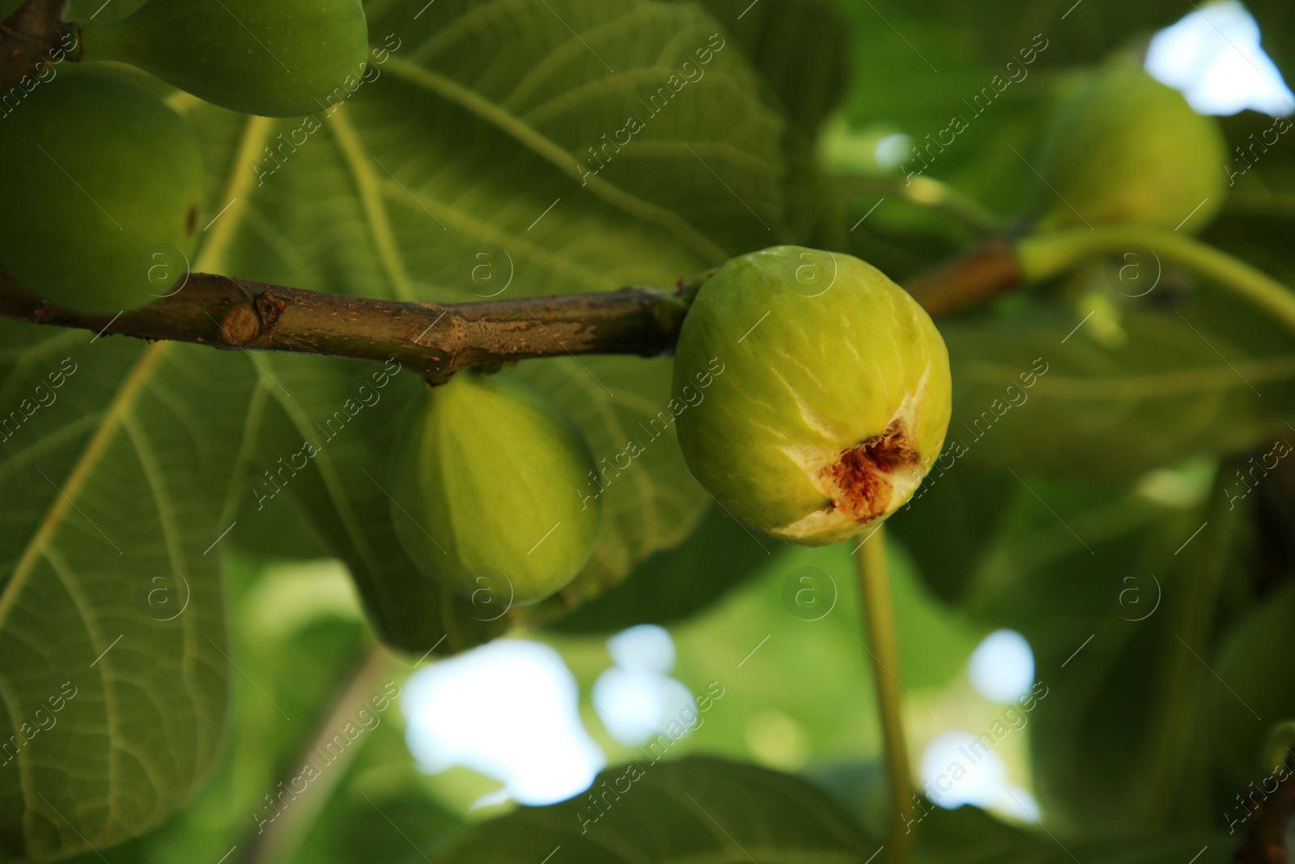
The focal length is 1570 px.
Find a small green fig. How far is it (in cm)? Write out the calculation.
Pixel: (808, 394)
Endpoints: (767, 248), (852, 534)
Size in pixels = sqrt((852 - 767)^2 + (534 - 248)^2) = 298 px
Actual size ≈ 4.1 cm
Depth = focal length * actual size / size in pixels = 1570 * 4.1 / 298 = 21.6 cm
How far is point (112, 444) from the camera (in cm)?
28.2
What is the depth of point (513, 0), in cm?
27.5
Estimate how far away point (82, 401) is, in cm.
27.9
